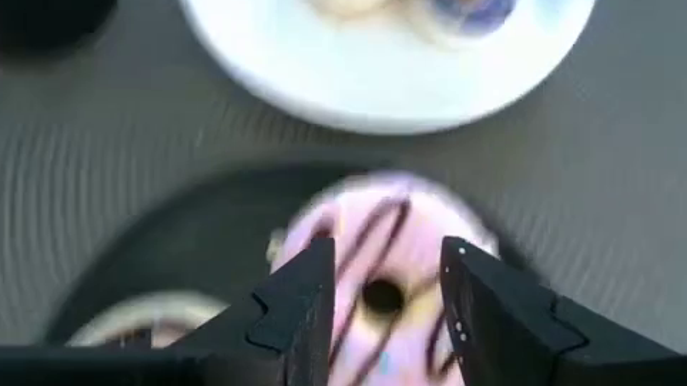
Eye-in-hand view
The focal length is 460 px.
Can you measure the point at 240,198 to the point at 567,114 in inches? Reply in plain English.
It comes to 5.7 inches.

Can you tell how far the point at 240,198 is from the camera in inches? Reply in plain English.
The camera is 7.1 inches from the point at 240,198.

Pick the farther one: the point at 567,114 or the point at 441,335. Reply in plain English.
The point at 567,114 is further.

